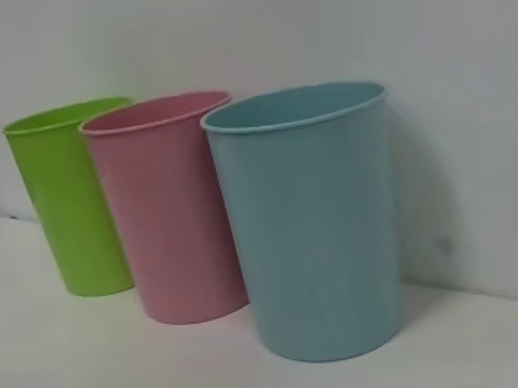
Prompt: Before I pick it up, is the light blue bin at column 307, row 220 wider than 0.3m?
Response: no

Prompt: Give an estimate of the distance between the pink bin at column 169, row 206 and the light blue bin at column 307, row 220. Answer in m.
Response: 0.167

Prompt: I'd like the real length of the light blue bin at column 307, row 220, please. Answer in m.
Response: 0.267

